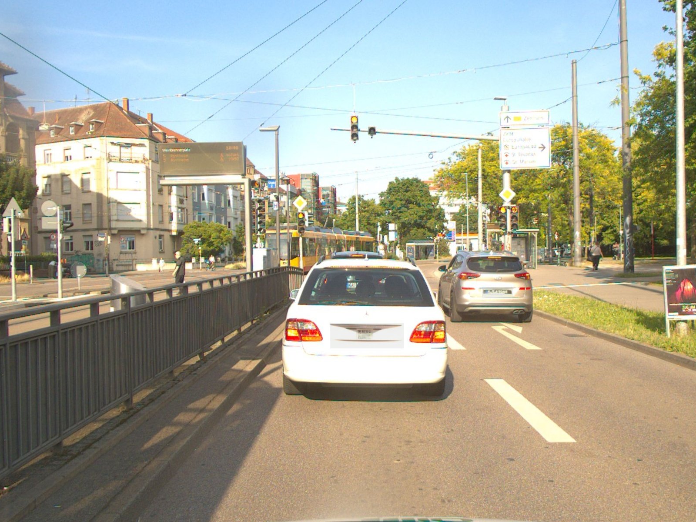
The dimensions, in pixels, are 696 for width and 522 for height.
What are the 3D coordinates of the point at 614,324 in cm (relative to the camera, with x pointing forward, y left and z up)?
(1404, -540, -123)

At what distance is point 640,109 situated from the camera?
27.4 meters

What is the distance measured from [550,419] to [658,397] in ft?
5.73

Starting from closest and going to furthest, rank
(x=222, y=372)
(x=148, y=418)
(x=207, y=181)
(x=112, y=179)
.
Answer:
(x=148, y=418)
(x=222, y=372)
(x=207, y=181)
(x=112, y=179)

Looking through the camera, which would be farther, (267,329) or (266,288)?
(266,288)

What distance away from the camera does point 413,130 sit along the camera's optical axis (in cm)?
2438

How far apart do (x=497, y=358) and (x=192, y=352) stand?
185 inches

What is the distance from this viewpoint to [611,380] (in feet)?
28.5

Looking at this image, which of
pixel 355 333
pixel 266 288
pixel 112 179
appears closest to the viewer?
pixel 355 333

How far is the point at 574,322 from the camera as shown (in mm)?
15085

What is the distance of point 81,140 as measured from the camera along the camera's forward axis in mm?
81239

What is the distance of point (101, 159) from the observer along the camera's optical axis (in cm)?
7942

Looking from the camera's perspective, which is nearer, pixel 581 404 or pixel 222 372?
pixel 581 404

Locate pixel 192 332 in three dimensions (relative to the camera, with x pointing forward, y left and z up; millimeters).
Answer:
(8372, 1832, -805)

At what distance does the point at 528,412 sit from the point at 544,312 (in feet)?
37.2

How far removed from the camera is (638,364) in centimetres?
994

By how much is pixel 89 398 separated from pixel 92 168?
8019 cm

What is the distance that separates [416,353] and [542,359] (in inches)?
174

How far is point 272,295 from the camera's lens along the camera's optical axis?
16.5 m

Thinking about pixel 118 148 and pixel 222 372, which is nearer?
pixel 222 372

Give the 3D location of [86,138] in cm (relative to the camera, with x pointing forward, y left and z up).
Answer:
(8086, 2953, 1322)

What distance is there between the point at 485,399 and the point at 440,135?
17.9m

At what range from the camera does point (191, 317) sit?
8.38 metres
